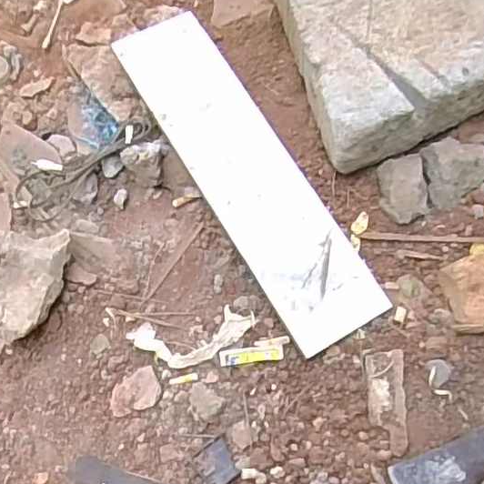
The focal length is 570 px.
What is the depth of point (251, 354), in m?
0.543
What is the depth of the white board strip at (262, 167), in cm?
57.6
